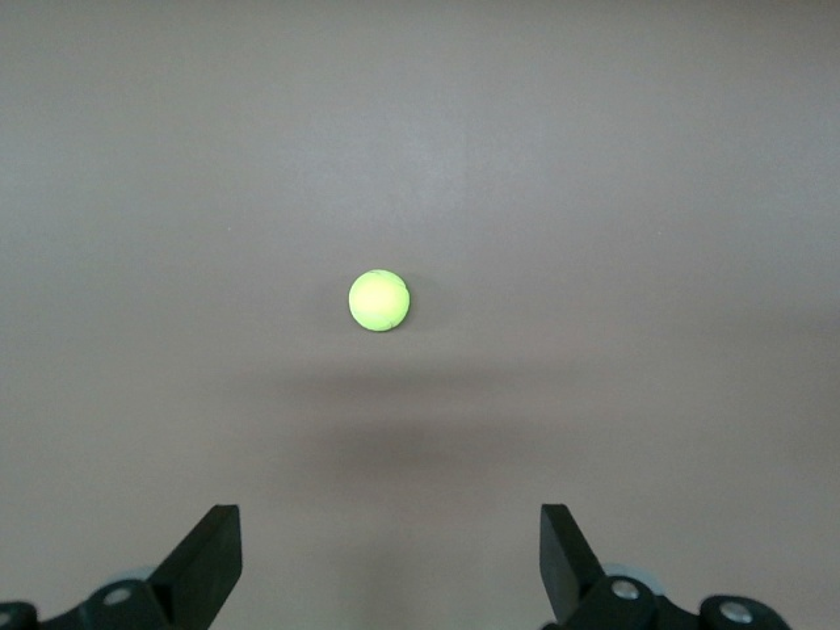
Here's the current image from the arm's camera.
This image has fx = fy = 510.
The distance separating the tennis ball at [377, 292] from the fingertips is 15 in.
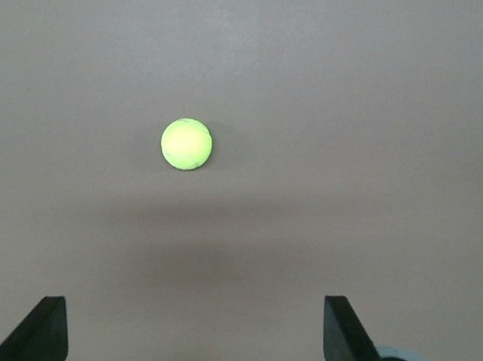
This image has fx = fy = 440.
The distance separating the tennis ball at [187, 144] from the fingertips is 15 in.
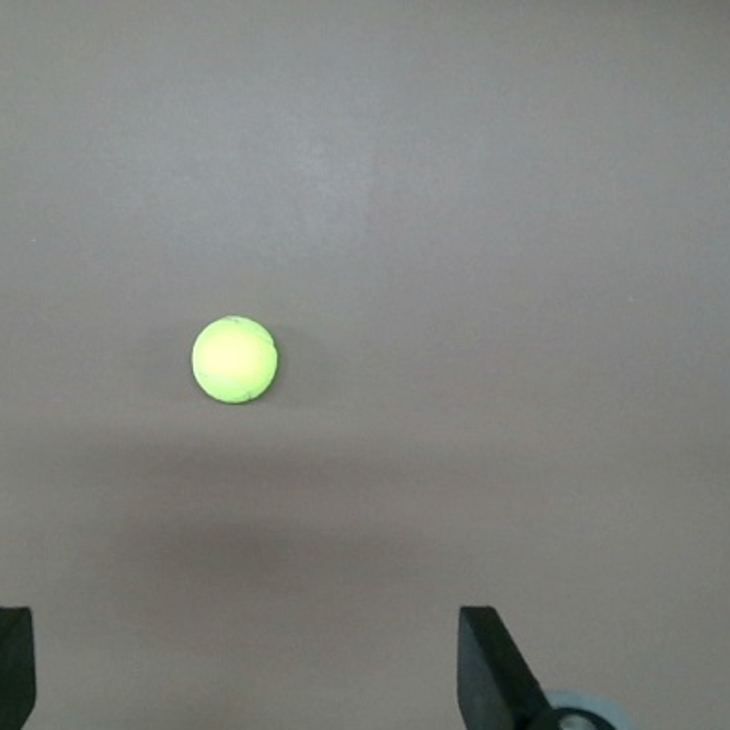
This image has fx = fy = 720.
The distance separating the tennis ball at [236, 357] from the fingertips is 15 in.
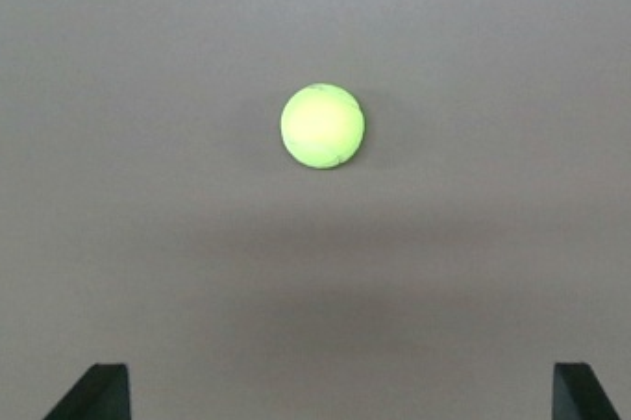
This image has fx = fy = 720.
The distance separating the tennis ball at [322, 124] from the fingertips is 15 in.
